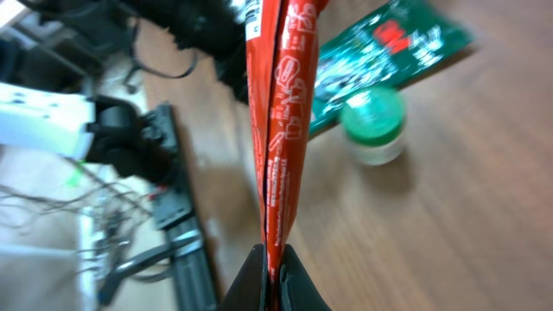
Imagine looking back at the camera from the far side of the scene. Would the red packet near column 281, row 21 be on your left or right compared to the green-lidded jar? right
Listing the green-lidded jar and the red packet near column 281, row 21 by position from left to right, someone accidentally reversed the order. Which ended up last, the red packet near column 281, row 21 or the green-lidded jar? the red packet
